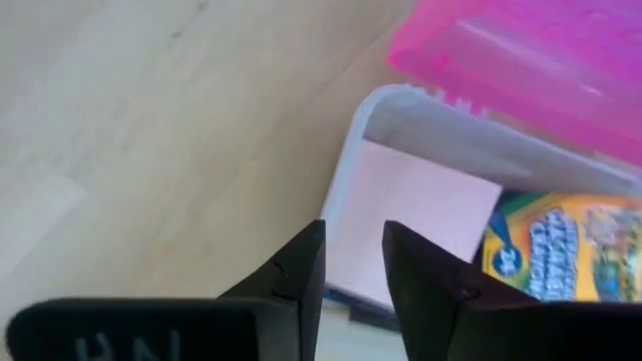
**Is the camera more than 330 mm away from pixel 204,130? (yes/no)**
no

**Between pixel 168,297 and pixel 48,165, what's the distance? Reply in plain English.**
That's roughly 85 mm.

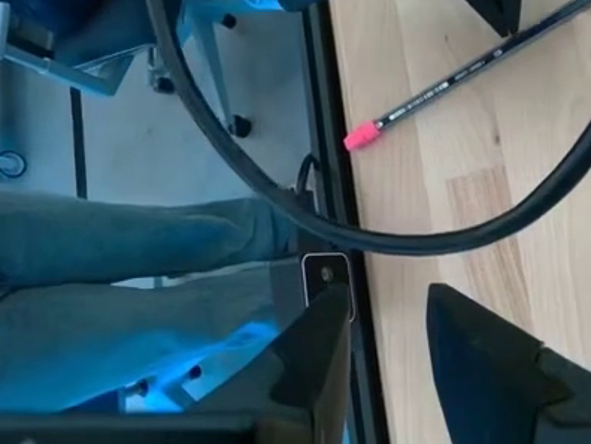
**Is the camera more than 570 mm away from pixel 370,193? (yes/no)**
no

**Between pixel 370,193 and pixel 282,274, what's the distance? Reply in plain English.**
That's roughly 80 mm.

